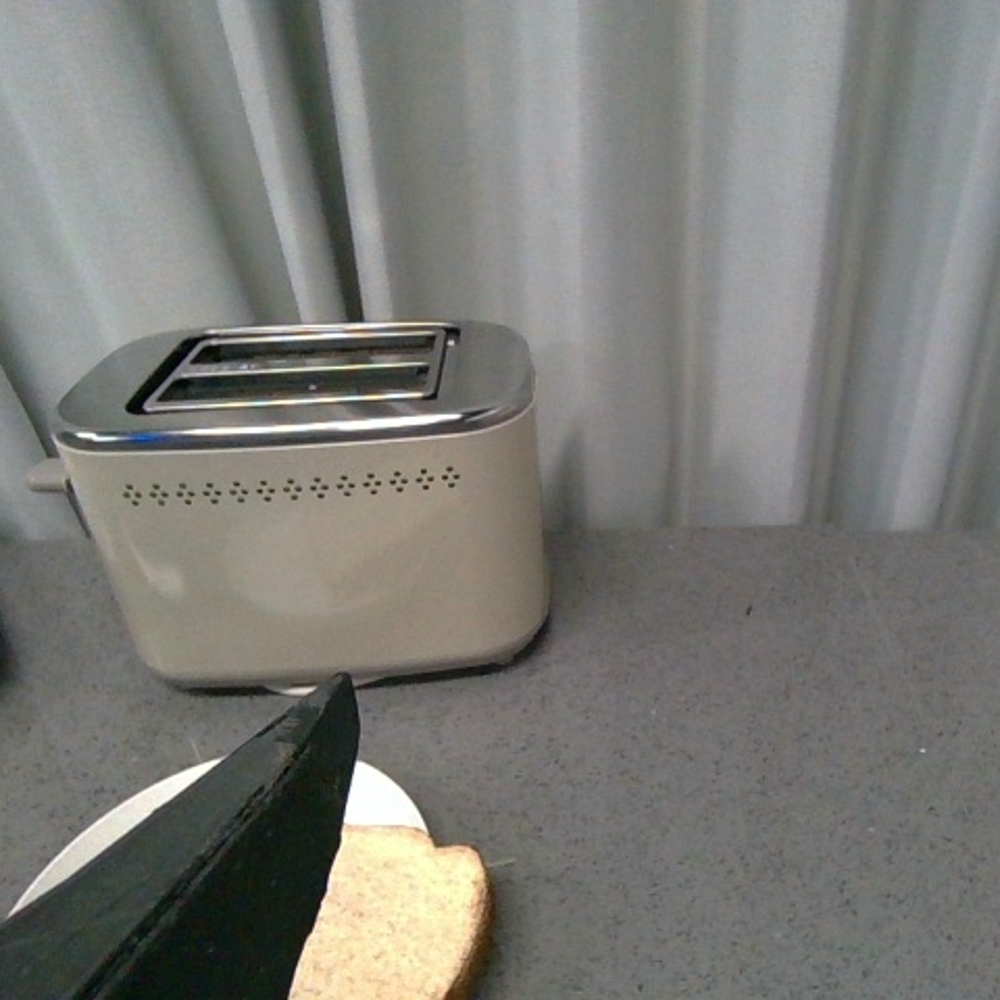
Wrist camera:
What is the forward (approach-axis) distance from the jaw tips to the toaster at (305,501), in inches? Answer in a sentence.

The toaster at (305,501) lies ahead of the gripper tips, along the gripper axis, by 11.7 in.

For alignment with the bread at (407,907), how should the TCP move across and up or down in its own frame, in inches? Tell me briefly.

Go 3.8 in left and 9.9 in down.

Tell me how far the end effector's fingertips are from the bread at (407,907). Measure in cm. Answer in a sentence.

Distance from the claw tips to the bread at (407,907) is estimated at 30.4 cm.

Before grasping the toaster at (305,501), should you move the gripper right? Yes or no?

no

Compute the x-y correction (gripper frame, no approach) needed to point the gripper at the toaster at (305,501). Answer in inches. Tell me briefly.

Shift 6.7 in left and 5.6 in down.

